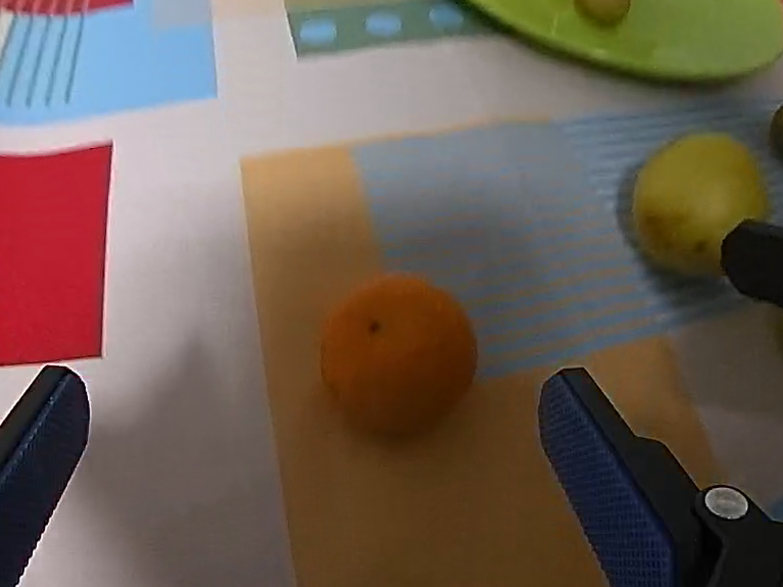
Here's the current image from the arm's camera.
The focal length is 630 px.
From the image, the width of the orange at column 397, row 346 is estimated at 4.0 centimeters.
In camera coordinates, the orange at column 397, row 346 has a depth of 14.7 centimeters.
